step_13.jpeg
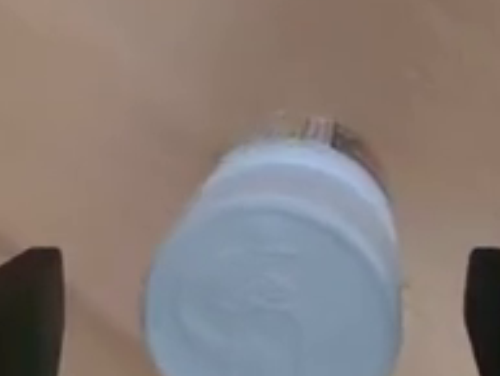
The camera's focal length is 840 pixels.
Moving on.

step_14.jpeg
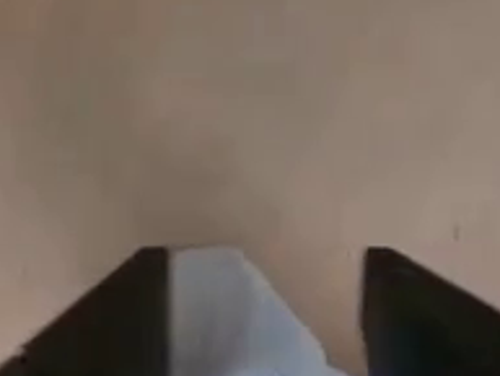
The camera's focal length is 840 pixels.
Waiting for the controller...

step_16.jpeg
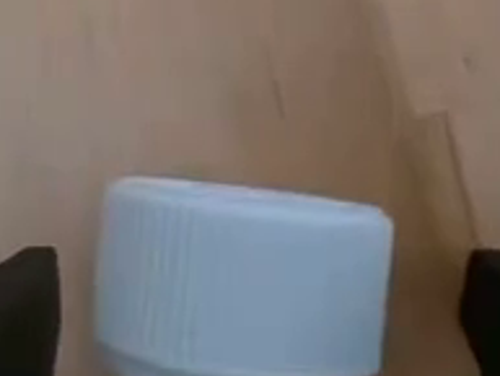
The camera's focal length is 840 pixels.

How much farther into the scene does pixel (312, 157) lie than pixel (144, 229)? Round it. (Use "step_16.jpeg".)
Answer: 1 inch
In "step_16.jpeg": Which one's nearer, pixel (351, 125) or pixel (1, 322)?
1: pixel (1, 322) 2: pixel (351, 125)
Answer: 1
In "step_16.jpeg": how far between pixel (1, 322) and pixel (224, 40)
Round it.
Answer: 2 inches
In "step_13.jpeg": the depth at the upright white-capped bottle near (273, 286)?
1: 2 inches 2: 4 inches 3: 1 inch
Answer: 2
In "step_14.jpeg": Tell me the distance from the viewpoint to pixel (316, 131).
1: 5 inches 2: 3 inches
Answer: 1
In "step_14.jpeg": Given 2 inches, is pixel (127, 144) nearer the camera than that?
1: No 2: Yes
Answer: 1
